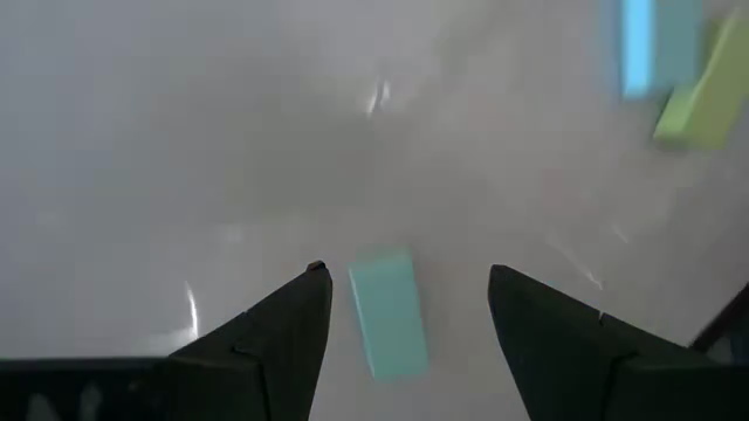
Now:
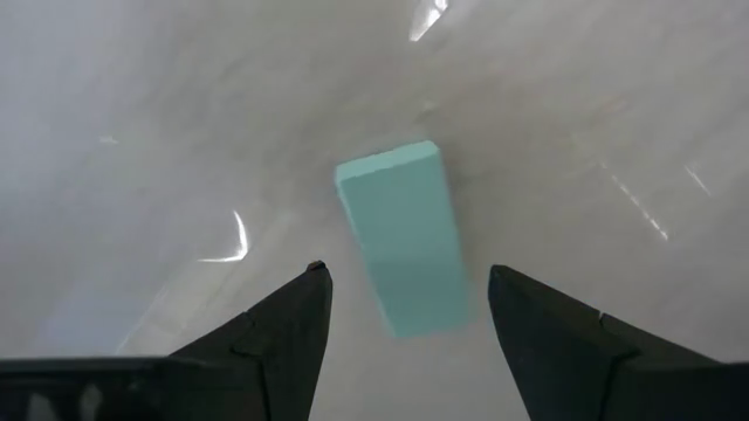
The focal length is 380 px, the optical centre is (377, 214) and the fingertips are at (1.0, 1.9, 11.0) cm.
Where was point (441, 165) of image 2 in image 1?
[411, 266]
